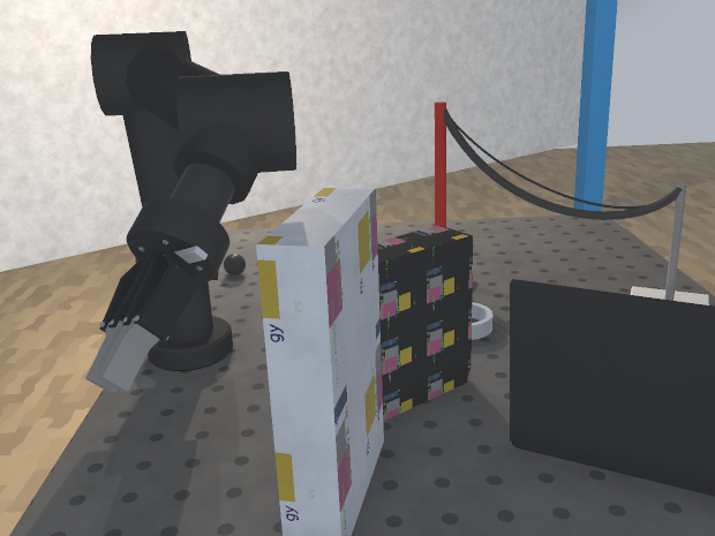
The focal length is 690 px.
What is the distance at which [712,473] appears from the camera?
2.245 feet

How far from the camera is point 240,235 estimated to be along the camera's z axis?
5.199 feet

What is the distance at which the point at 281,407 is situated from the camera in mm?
593

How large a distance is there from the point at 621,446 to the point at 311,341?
1.206ft

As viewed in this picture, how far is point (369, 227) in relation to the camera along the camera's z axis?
26.87 inches

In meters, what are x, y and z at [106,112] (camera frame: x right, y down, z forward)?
(-0.295, -0.183, 0.809)

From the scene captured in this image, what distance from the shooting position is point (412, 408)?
0.870 metres

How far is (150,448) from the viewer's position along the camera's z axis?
812 mm

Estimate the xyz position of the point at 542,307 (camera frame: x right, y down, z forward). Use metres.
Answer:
(0.185, 0.039, 0.691)

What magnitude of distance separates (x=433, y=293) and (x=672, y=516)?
1.120 ft

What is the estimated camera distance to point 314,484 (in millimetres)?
614

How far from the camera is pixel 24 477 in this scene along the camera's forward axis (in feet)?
5.767

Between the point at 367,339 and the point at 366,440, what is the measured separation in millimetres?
106

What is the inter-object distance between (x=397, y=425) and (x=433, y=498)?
13.6 centimetres

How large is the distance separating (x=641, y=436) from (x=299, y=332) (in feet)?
1.249

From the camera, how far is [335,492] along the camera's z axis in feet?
2.006

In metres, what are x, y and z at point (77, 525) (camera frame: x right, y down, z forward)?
(-0.278, 0.255, 0.696)
